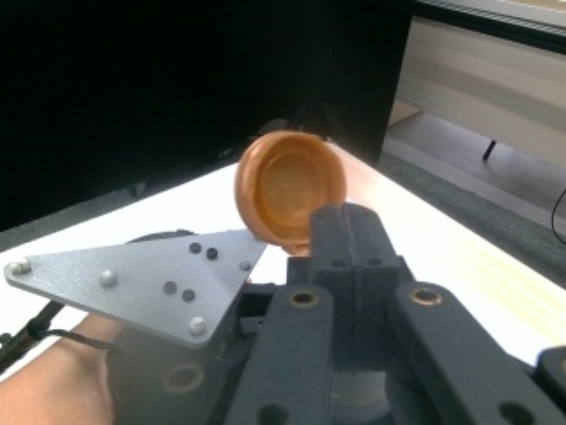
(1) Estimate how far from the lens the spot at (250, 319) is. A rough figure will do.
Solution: Roughly 0.19 meters.
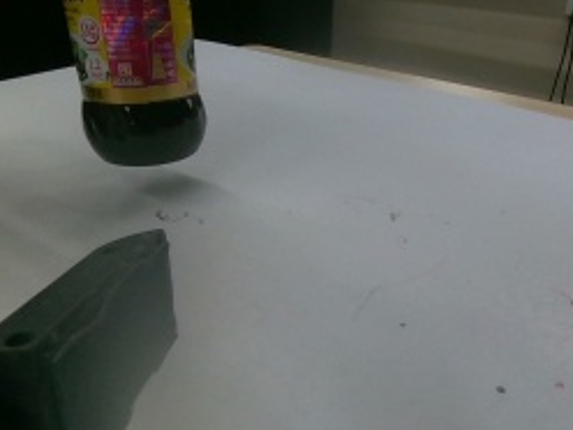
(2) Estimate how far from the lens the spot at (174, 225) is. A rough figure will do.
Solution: Roughly 0.29 meters.
